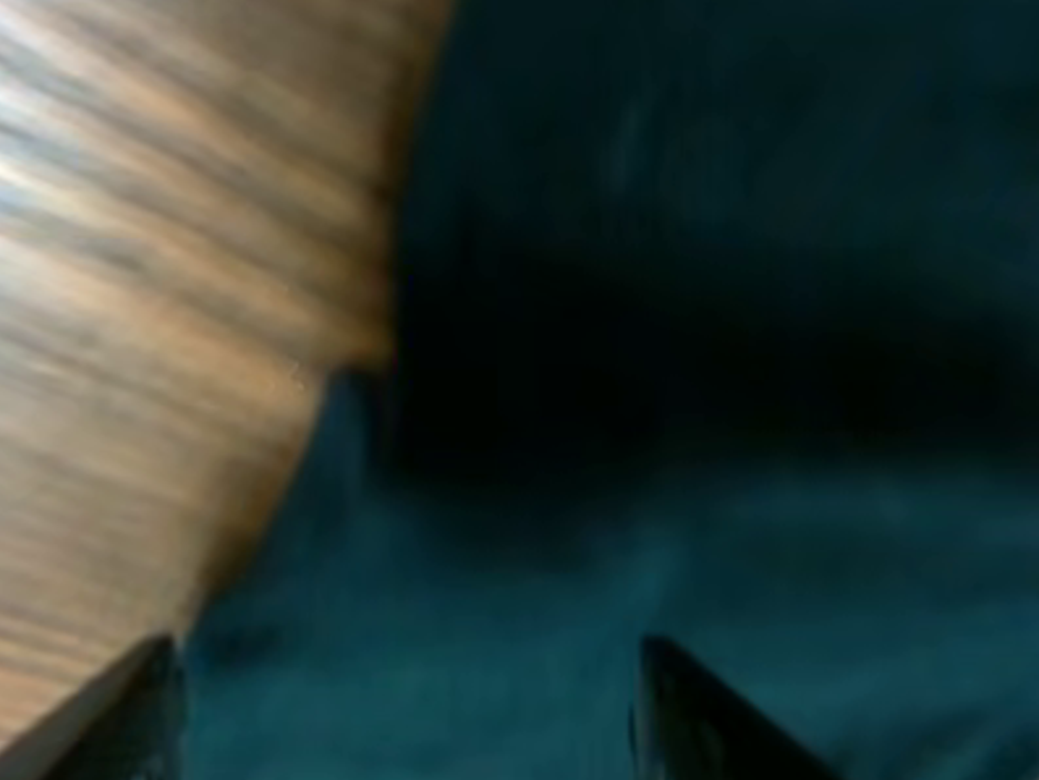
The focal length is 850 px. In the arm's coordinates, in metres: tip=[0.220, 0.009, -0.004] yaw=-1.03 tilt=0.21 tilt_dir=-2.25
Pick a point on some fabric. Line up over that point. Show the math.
Fabric: pixel (807, 414)
Where the gripper would land: (401, 597)
Error right in the image ≈ 0.045 m
Error up in the image ≈ 0.026 m
Image right, in the arm's axes = (cos(yaw), sin(yaw)) = (cos(-1.03), sin(-1.03)) = (0.515, -0.857)
Image up, in the arm's axes = (-sin(yaw), cos(yaw)) = (0.857, 0.515)
Move = error right × image right + error up × image up = 0.045 × (0.515, -0.857) + 0.026 × (0.857, 0.515) = (0.045, -0.025) m
Goal = tip + move = (0.220, 0.009) + (0.045, -0.025) = (0.265, -0.016) m
Distance to move = √(0.045² + (-0.025)²) = 0.051 m
Lined up already (within 0.02 m)? 0.051 ≥ 0.02, so no
